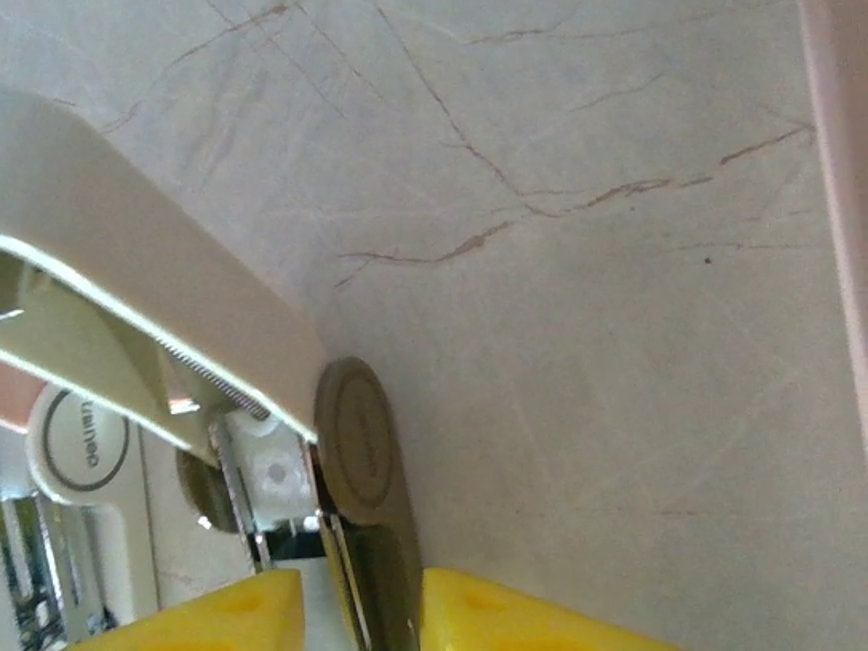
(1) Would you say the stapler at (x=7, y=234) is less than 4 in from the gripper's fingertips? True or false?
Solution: true
